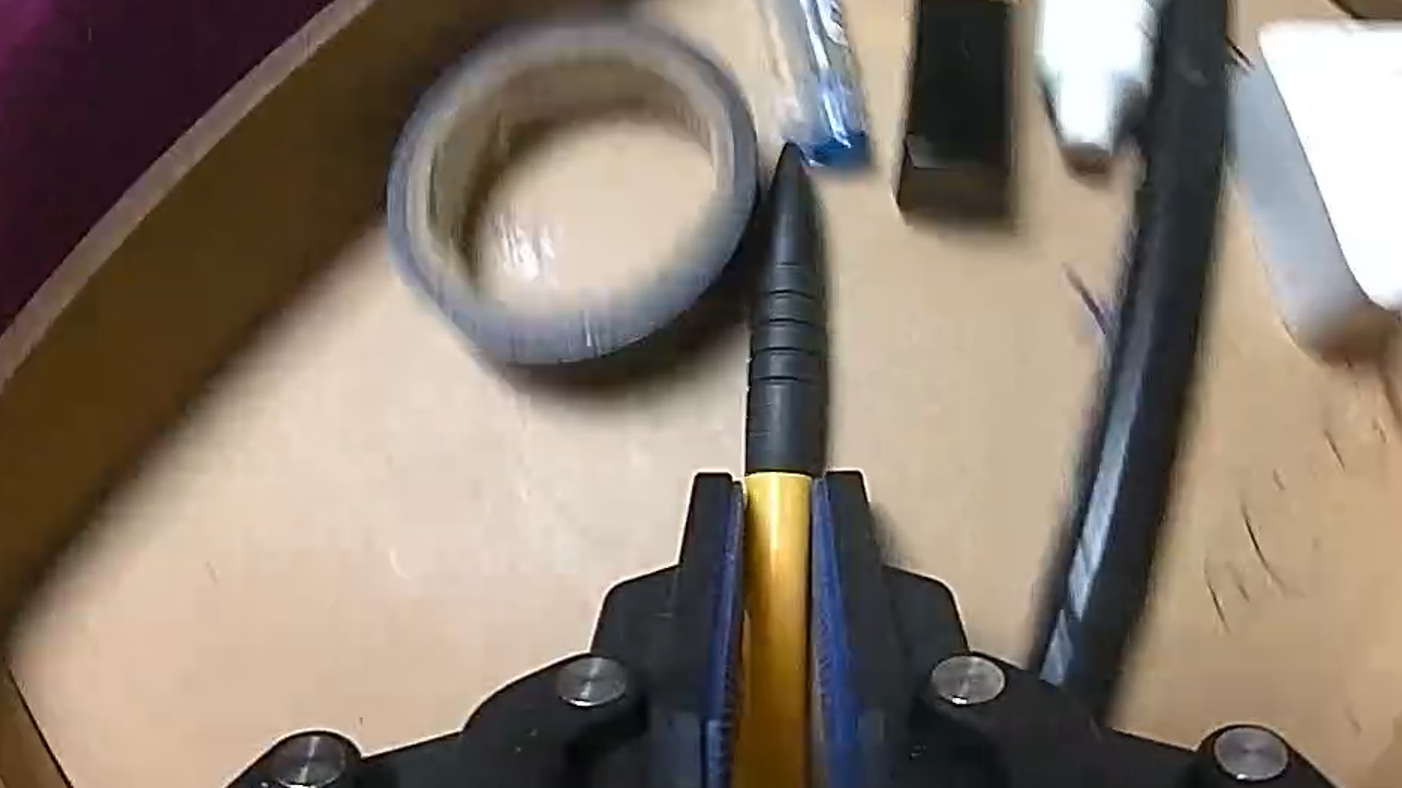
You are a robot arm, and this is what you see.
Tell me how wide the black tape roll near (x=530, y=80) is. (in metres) 0.055 m.
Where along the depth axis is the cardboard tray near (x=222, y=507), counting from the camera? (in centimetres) 12.9 cm.
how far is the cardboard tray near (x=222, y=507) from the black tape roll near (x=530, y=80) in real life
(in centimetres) 8.8 cm.
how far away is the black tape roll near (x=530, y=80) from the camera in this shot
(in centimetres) 14.5 cm.
